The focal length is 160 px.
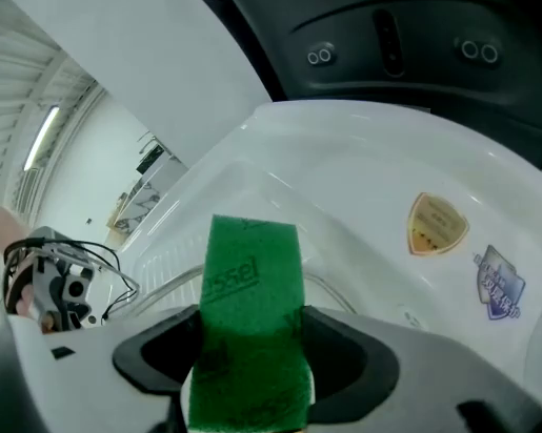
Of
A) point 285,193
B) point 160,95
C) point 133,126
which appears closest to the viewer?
point 285,193

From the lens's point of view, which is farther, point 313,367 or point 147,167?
point 147,167

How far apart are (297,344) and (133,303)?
281 millimetres

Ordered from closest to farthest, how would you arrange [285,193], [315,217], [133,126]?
[315,217] < [285,193] < [133,126]

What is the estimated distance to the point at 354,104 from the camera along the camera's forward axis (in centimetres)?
13.5

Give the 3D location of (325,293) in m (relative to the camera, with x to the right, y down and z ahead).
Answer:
(0.060, 0.081, 0.155)

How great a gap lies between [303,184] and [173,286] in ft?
0.728

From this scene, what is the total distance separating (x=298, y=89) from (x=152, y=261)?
45.5 centimetres

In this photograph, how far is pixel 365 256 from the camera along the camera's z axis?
0.102 metres

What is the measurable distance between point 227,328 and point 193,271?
14.0cm

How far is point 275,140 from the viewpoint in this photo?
215 mm

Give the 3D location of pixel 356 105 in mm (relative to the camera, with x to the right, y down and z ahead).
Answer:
(85, -109, 133)

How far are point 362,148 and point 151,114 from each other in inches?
13.20

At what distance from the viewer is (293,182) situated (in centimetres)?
15.6

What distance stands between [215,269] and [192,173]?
0.235 meters

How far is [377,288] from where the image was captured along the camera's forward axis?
104 millimetres

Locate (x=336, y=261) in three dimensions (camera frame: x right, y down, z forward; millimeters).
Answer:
(63, 42, 146)

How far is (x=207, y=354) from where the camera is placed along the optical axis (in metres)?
0.074

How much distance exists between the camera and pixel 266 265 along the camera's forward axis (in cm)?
10.4

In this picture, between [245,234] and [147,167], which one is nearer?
[245,234]

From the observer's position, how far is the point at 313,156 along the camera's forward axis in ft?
0.522

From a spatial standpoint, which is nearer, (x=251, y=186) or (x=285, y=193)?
(x=285, y=193)

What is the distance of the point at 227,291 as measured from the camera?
0.093 meters
